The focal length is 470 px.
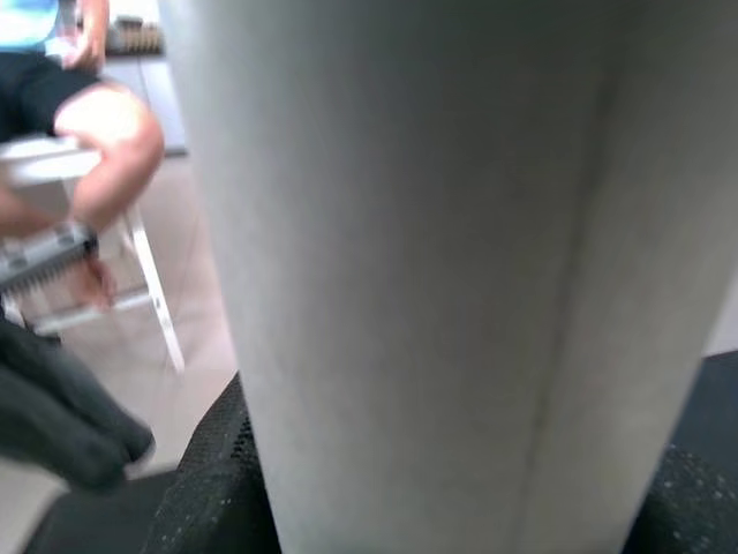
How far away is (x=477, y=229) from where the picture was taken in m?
0.04

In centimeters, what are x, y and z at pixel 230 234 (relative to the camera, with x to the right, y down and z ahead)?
(-1.6, -0.4, 5.2)

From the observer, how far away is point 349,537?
0.06m

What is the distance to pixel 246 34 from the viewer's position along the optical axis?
41mm

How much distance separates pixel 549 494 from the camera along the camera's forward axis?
5.7 cm

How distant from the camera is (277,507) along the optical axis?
0.206ft

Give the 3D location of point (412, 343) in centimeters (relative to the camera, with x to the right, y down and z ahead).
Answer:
(0.4, 0.7, 4.8)

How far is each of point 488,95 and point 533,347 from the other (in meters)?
0.03

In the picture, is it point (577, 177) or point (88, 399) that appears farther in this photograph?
point (88, 399)

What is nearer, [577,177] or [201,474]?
[577,177]

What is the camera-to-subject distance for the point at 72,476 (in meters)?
0.14

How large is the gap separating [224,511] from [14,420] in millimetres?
122

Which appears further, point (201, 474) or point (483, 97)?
point (201, 474)

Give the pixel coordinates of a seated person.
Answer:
(81, 137)

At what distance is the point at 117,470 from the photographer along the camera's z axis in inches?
5.91

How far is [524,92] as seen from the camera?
38 mm

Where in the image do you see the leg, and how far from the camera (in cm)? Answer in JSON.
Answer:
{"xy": [449, 264], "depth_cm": 4.4}

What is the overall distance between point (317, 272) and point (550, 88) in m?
0.03
